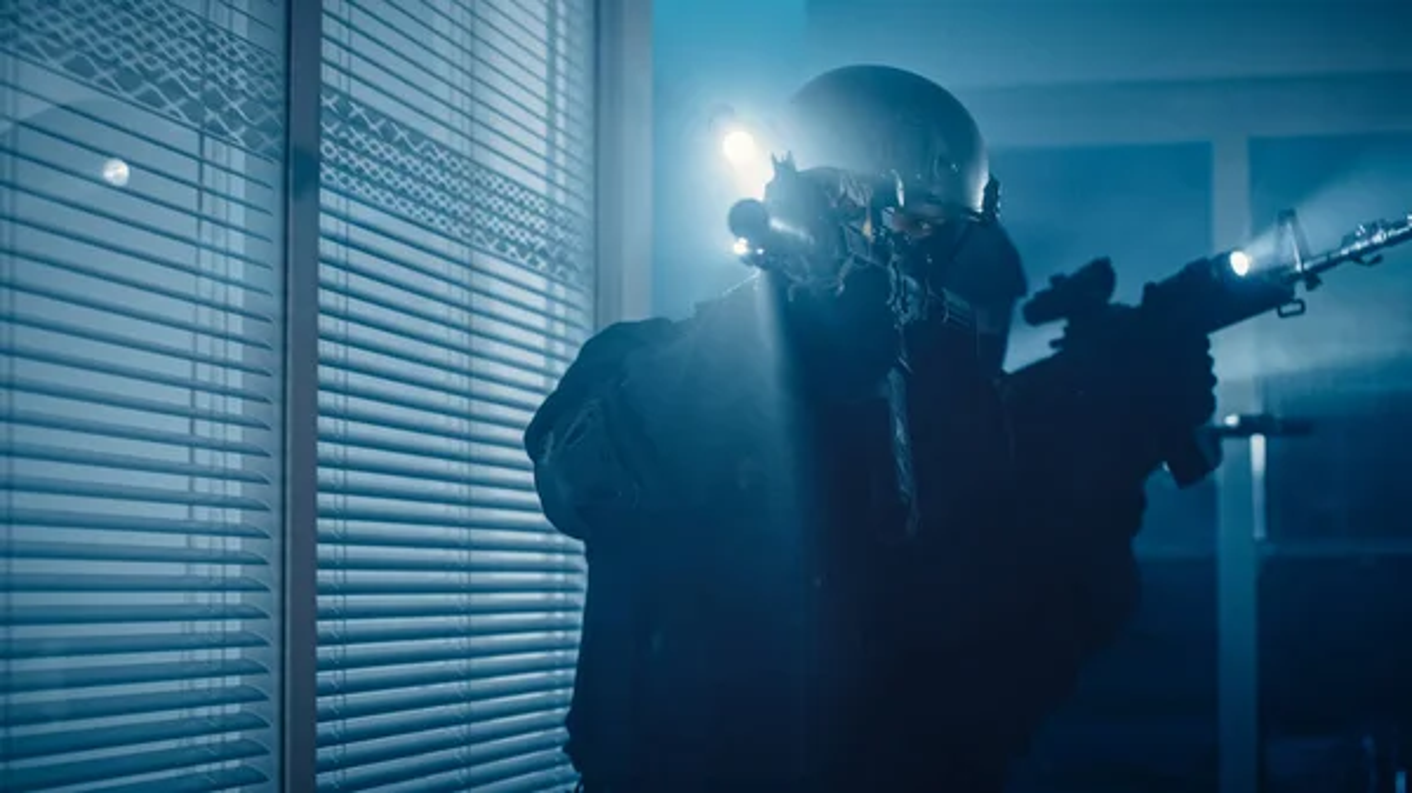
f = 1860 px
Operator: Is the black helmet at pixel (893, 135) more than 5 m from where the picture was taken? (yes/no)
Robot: no
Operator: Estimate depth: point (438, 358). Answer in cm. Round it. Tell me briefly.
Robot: The distance from the camera to point (438, 358) is 208 cm.
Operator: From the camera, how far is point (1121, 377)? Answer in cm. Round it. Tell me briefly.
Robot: The camera sees point (1121, 377) at a depth of 233 cm.
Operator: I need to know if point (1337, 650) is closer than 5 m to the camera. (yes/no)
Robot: yes
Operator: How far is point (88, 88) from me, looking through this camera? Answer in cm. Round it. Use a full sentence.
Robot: From where the picture was taken, point (88, 88) is about 159 cm away.
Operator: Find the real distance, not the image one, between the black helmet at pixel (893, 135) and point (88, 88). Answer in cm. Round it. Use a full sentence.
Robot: The actual distance between the black helmet at pixel (893, 135) and point (88, 88) is close to 96 cm.
